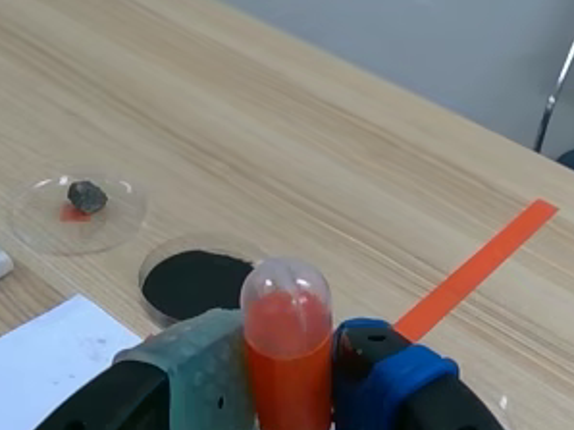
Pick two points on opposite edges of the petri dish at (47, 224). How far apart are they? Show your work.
Physical span ≈ 9.1 cm
Edges: (10, 212), (145, 212)
Apparent span = 145 - 10 = 135 px
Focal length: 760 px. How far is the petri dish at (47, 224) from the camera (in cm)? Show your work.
Distance from the camera = focal length · physical span / apparent span = 760 · 9.1 / 135 = 51.2 cm
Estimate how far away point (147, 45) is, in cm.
71.4
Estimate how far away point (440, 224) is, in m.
0.579
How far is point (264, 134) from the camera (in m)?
0.632
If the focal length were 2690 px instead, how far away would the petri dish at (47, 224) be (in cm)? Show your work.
Distance from the camera = focal length · physical span / apparent span = 2690 · 9.1 / 135 = 181.3 cm
